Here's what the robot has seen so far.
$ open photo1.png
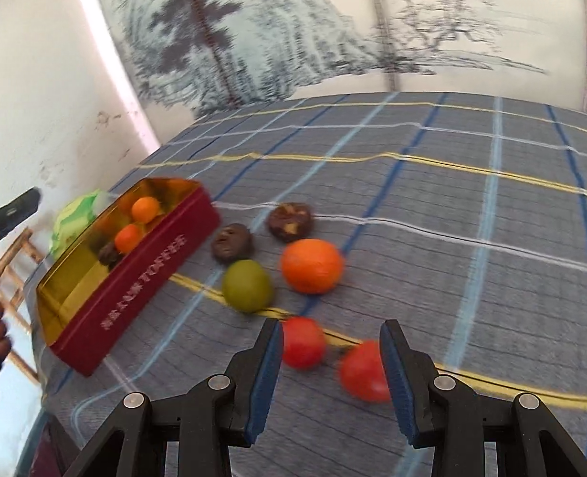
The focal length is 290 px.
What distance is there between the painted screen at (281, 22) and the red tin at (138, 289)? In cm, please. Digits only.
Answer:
72.5
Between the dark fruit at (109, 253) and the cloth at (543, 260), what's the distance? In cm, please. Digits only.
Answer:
45.5
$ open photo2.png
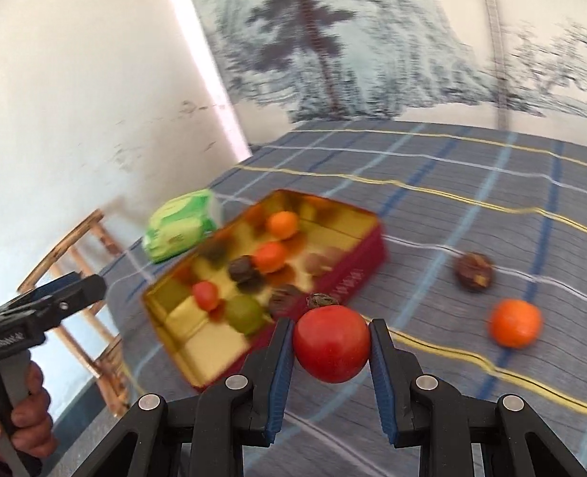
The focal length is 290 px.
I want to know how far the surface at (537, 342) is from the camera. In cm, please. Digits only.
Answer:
16.6
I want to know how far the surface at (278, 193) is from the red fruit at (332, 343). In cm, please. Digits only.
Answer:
31.8
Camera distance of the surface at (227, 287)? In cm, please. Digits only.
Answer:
35.4
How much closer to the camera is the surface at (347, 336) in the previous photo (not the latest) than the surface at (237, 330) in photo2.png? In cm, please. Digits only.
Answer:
9.5
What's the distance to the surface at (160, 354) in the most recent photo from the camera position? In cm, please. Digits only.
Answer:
30.1
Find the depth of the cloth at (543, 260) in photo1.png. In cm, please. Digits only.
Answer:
16.1
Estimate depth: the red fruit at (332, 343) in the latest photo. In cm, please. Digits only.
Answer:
10.3
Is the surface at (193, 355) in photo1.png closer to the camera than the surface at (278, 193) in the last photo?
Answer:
Yes.
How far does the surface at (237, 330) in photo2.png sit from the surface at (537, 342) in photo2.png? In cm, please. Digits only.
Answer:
27.2
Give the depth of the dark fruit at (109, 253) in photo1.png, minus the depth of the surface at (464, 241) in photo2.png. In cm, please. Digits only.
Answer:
4.2
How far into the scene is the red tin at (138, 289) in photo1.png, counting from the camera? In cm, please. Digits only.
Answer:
25.1
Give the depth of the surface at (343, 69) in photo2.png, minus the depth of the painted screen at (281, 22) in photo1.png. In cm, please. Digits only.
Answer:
12.6
